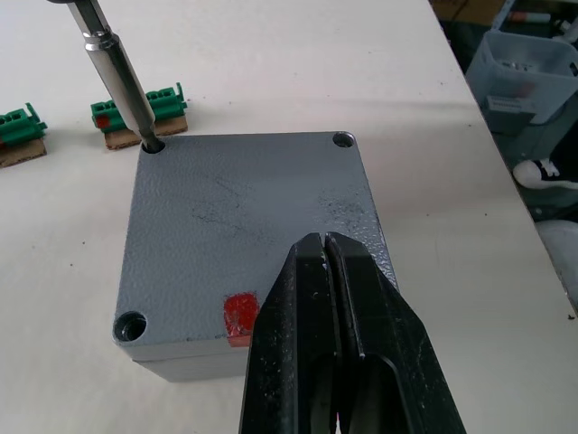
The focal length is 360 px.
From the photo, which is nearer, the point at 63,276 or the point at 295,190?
the point at 295,190

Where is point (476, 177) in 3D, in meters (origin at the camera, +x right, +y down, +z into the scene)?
(0.107, -0.022, 0.204)

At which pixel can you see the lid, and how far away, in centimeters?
[243, 235], 10.6 centimeters

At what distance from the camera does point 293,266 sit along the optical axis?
81 millimetres

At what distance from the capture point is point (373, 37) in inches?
10.64

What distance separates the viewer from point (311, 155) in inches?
5.07

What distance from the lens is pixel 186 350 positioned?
0.096 metres

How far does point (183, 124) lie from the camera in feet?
0.667

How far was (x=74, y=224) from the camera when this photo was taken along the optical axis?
6.60 inches

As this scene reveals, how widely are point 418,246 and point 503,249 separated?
4.5 centimetres

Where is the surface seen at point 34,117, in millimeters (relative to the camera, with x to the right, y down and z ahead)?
(-136, -52, 187)

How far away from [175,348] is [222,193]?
47 mm

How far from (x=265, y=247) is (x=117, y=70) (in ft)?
0.205

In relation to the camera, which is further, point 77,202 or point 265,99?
point 265,99

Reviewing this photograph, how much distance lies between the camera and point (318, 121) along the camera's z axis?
21.7cm

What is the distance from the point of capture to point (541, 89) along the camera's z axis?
41.78 inches

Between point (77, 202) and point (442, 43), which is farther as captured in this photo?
point (442, 43)

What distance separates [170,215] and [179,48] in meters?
0.180
